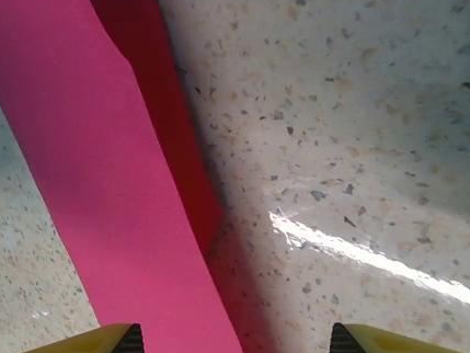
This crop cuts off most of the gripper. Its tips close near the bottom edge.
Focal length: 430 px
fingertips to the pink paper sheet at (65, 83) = 10.7 cm
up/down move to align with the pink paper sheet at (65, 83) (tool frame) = up 3.8 cm
